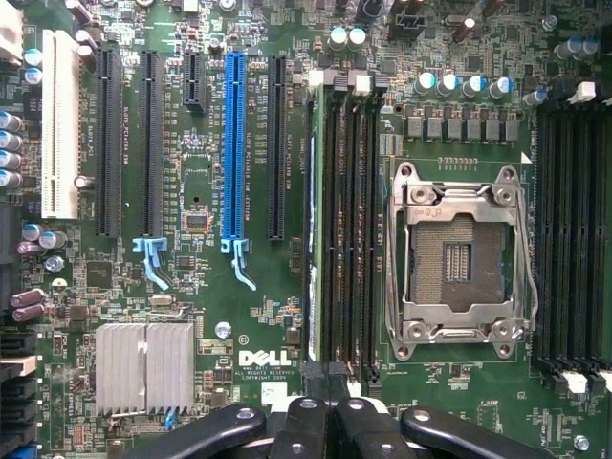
- How far away does point (131,402) sit from the point where this was shot?
(A) 181 mm (B) 393 mm
- A
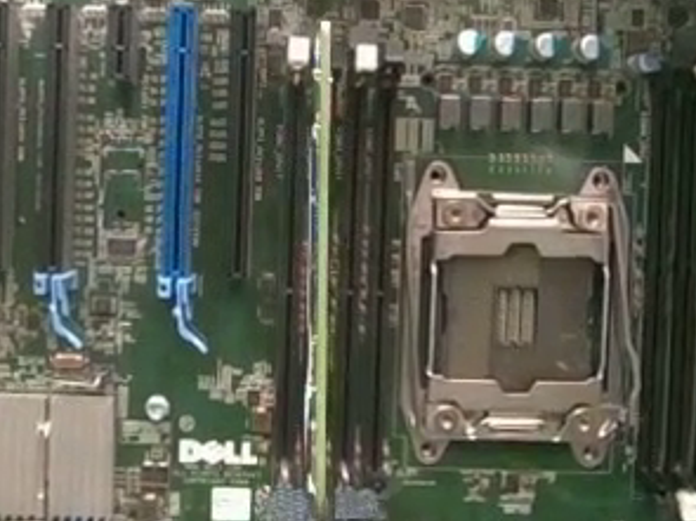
- How far away does point (616,81) sit from the point where this was shot?
(A) 320 mm (B) 466 mm (C) 678 mm
- A
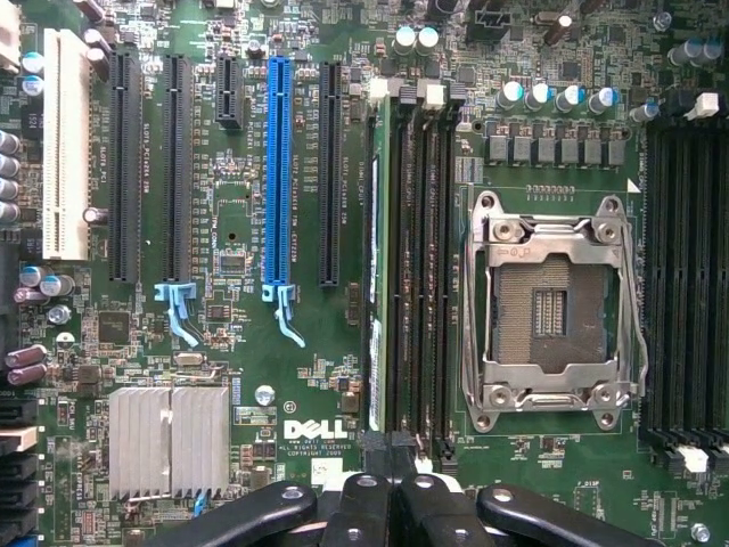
- How far away does point (664,84) sit from the point where this was shot?
(A) 361 mm (B) 200 mm
- B
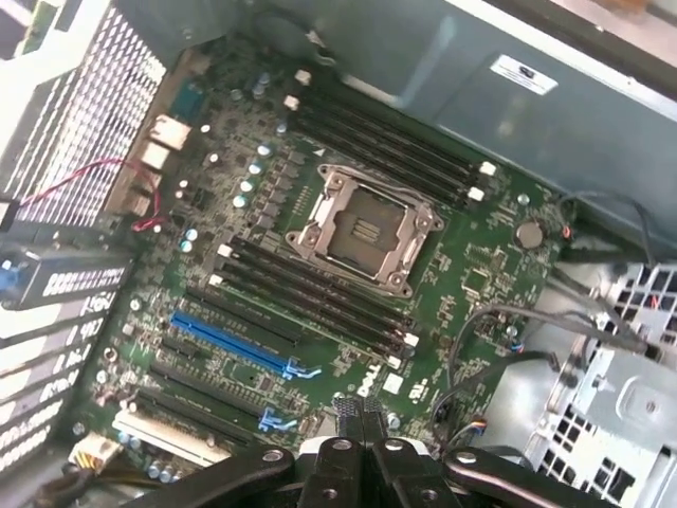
- How far away does point (514,479) sit from the point where this was shot?
(A) 84 mm (B) 179 mm (C) 39 mm (D) 385 mm
- A
